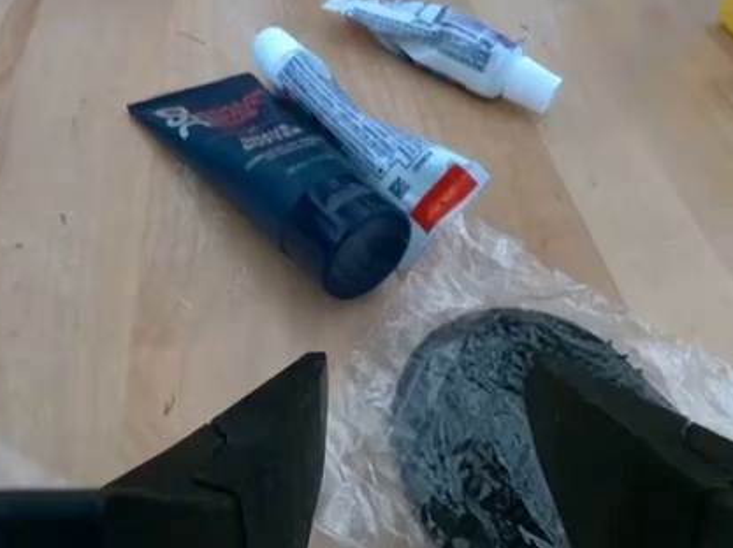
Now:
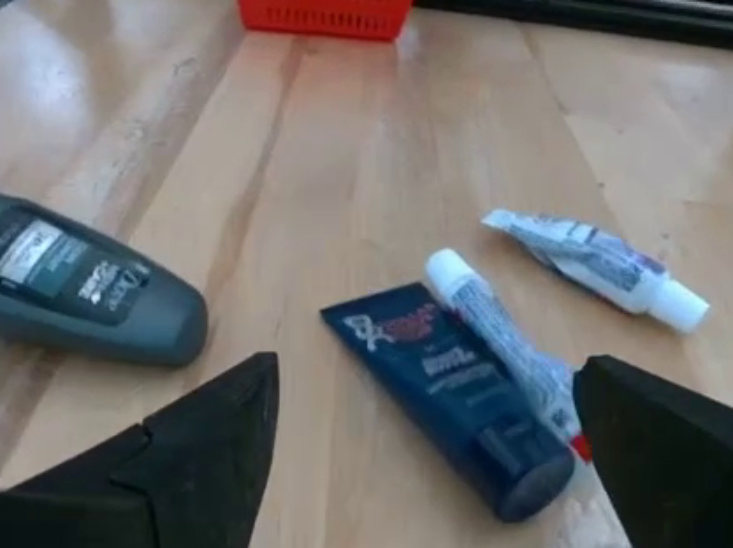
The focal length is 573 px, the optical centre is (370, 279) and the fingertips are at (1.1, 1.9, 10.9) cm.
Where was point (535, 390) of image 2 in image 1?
[368, 158]
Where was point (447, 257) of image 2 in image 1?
[274, 34]
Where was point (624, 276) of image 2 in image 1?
[475, 54]
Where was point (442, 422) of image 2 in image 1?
[262, 199]
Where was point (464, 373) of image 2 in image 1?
[287, 145]
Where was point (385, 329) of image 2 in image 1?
[203, 117]
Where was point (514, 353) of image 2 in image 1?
[345, 124]
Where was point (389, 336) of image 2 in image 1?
[206, 122]
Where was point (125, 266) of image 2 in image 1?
out of view
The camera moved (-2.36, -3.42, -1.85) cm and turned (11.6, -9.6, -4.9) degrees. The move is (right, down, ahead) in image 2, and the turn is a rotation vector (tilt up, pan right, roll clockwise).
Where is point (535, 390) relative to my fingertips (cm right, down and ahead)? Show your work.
Same point in image 1: (368, 158)
Lens distortion: small
Corrected for the turn = (368, 158) rotated by (-11.6, 9.6, 4.9) degrees = (469, 279)
Parallax in y = 279 - 390 = -111 px
Pixels from centre = 279 - 279 = 0 px
Depth = (focal length * move down - pixels from centre * move ahead) / parallax = (573 * (-3.42) - 0 * (-1.85)) / (-111) = (-1959.66 - 0) / (-111) = -1959.66 / (-111) = 17.7 cm
Right of the camera = (x - centre x) * depth / focal length = (535 - 370) * 17.7 / 573 = 5.1 cm
Down from the camera = (y - centre y) * depth / focal length = (390 - 279) * 17.7 / 573 = 3.4 cm
From the fingertips = (right, down, depth) - fingertips = (5.1, 3.4, 17.7) - (1.1, 1.9, 10.9) = (4.0, 1.5, 6.8) cm
Between the fingers? no
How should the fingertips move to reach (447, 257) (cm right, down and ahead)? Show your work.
Same point in image 1: (274, 34)
Lens distortion: small
Corrected for the turn = (274, 34) rotated by (-11.6, 9.6, 4.9) degrees = (389, 161)
Parallax in y = 161 - 257 = -96 px
Pixels from centre = 161 - 279 = -118 px
Depth = (focal length * move down - pixels from centre * move ahead) / parallax = (573 * (-3.42) - (-118) * (-1.85)) / (-96) = (-1959.66 - 218.3) / (-96) = -2177.96 / (-96) = 22.7 cm
Right of the camera = (x - centre x) * depth / focal length = (447 - 370) * 22.7 / 573 = 3.1 cm
Down from the camera = (y - centre y) * depth / focal length = (257 - 279) * 22.7 / 573 = -0.9 cm
From the fingertips = (right, down, depth) - fingertips = (3.1, -0.9, 22.7) - (1.1, 1.9, 10.9) = (2.0, -2.8, 11.8) cm
Between the fingers? no
